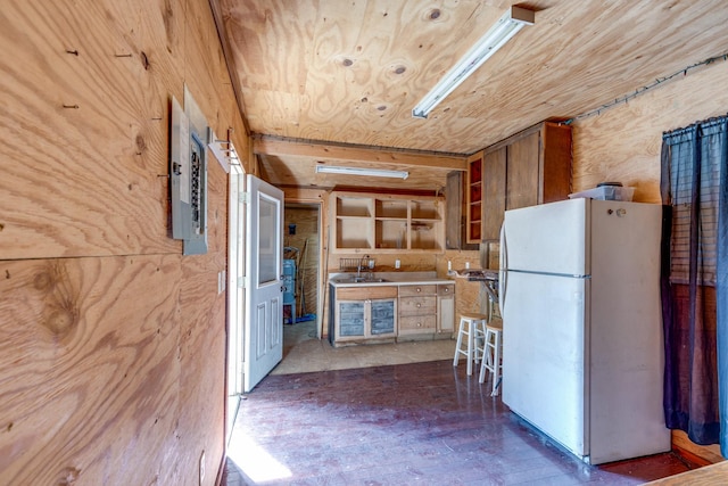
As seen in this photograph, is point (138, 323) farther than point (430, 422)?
No

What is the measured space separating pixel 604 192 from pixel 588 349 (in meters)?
1.08

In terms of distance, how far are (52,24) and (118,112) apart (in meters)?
0.20

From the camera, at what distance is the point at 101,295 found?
1.95 feet

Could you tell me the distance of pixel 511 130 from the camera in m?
3.03

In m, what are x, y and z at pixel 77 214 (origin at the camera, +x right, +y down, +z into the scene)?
(-0.49, -0.05, 0.52)

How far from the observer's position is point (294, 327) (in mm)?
5406

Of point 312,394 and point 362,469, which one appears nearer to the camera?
point 362,469

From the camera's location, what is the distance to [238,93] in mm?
2270

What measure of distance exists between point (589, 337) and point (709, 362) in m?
0.68

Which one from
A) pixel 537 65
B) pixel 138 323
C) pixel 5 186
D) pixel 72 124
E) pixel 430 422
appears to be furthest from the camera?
pixel 430 422

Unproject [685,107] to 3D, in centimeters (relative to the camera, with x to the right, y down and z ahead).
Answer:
(211, -89, 203)

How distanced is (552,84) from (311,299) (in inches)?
202

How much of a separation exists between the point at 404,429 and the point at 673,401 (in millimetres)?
1825

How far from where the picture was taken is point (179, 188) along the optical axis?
982 mm

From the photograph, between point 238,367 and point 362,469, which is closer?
point 362,469

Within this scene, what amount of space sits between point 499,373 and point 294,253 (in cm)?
405

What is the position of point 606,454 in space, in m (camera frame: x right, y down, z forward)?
(1.56, 1.36, 1.99)

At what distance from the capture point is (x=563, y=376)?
2059 mm

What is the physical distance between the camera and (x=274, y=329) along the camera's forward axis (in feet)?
11.7

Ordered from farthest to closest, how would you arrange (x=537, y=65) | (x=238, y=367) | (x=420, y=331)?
(x=420, y=331) > (x=238, y=367) > (x=537, y=65)

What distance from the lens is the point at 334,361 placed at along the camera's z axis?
377 centimetres

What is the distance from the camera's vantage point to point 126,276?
688 mm
